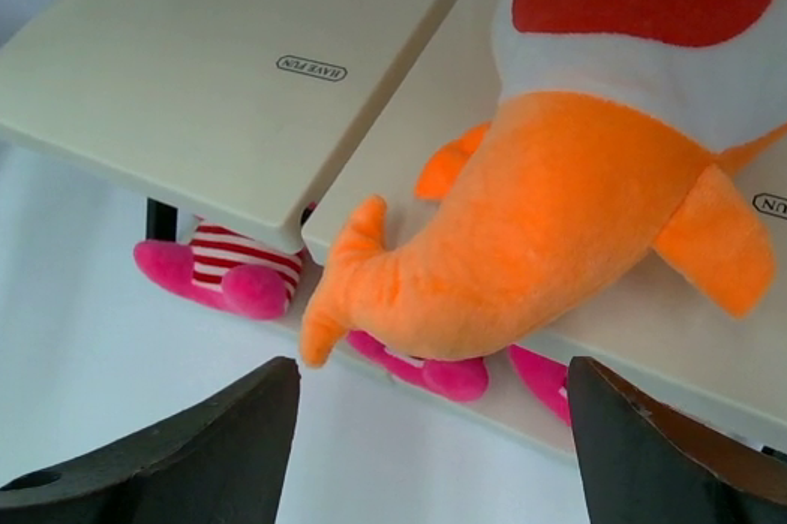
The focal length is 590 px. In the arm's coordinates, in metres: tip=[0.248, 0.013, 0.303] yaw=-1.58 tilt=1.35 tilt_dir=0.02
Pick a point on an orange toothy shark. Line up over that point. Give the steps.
Orange toothy shark: pixel (661, 50)
Going straight down, the gripper lands at: (496, 510)
Error right in the image ≈ 0.068 m
Error up in the image ≈ 0.084 m
Image right, in the arm's axes = (cos(yaw), sin(yaw)) = (cos(-1.58), sin(-1.58)) = (-0.009, -1.000)
Image up, in the arm's axes = (-sin(yaw), cos(yaw)) = (1.000, -0.009)
Move = error right × image right + error up × image up = 0.068 × (-0.009, -1.000) + 0.084 × (1.000, -0.009) = (0.083, -0.069) m
Goal = tip + move = (0.248, 0.013) + (0.083, -0.069) = (0.331, -0.056) m
Length of the move = √(0.083² + (-0.069)²) = 0.108 m
Lined up already (within 0.02 m)? 0.108 ≥ 0.02, so no
